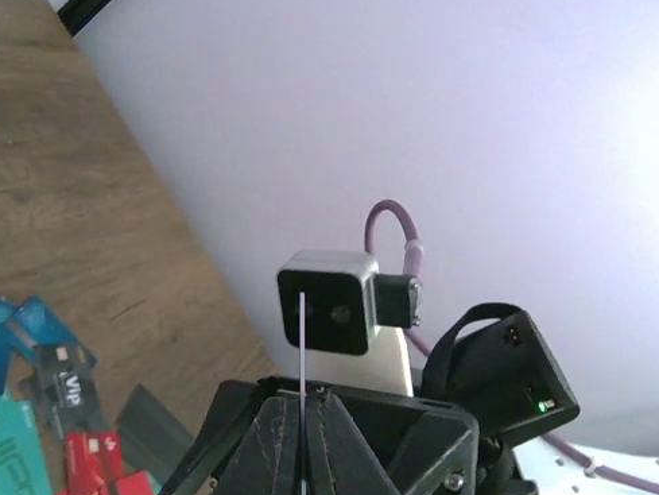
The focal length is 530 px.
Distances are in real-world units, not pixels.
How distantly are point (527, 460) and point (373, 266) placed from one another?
22.1cm

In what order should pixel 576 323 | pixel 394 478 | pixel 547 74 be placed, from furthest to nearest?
pixel 576 323, pixel 547 74, pixel 394 478

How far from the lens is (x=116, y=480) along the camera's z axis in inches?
17.60

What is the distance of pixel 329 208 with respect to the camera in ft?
2.488

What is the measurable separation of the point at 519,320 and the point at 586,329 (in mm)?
484

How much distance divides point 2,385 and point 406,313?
34.3cm

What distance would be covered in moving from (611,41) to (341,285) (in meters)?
0.588

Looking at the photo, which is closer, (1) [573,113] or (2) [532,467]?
(2) [532,467]

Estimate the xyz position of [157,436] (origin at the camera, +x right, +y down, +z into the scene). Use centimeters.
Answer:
(-17.0, 18.5, 51.2)

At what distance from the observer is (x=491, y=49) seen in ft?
2.194

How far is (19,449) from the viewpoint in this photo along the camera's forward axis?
1.267ft

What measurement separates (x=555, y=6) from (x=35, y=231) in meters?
0.643

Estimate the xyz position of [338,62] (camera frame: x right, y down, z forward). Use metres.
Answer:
(0.012, -0.252, 0.715)

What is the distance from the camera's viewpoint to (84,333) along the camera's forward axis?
0.496 metres

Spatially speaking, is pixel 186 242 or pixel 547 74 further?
pixel 186 242

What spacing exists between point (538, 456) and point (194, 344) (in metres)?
0.401

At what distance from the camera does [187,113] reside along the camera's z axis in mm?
780

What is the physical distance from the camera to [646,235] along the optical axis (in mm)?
672

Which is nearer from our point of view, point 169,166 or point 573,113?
point 573,113

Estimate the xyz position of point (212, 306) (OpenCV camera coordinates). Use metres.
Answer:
(-0.157, 0.079, 0.700)

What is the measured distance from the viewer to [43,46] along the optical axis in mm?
665

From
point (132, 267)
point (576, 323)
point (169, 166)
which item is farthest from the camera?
point (169, 166)

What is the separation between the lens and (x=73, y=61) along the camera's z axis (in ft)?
2.319
